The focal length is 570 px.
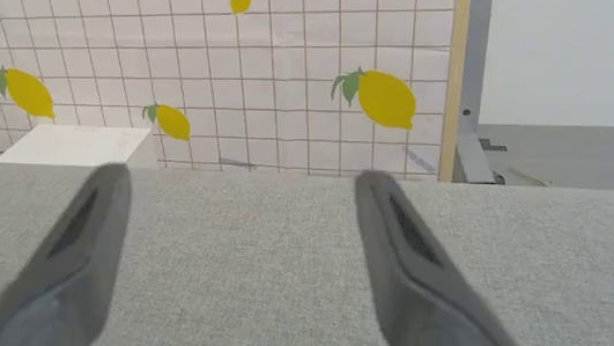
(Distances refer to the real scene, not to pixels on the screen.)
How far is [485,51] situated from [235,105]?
1.318 ft

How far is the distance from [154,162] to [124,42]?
0.207 m

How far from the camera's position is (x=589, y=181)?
1.053m

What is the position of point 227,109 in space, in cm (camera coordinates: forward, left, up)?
(87.6, 12.4, 9.8)

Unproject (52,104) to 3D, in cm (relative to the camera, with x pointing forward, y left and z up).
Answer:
(91.6, 43.1, 11.4)

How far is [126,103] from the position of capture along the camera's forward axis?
0.895m

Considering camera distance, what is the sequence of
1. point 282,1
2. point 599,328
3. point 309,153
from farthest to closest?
1. point 309,153
2. point 282,1
3. point 599,328

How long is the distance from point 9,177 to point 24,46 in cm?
58.8

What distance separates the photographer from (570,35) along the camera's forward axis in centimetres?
92.7

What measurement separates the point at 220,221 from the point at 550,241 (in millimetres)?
166

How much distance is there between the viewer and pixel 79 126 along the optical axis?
92.9 cm

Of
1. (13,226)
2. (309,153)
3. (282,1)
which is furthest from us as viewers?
(309,153)

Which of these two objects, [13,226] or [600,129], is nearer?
[13,226]

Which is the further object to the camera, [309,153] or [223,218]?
[309,153]

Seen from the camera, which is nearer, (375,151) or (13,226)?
(13,226)

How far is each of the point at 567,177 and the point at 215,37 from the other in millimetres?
652

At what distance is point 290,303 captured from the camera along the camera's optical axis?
0.255 m

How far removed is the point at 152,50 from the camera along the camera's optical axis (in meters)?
0.840

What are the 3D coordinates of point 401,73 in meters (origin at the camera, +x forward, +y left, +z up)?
(0.812, -0.129, 0.138)

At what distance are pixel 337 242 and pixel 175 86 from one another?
634 millimetres

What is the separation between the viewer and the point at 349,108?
0.849 m

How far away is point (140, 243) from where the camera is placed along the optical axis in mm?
293

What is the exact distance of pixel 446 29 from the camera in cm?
77.2
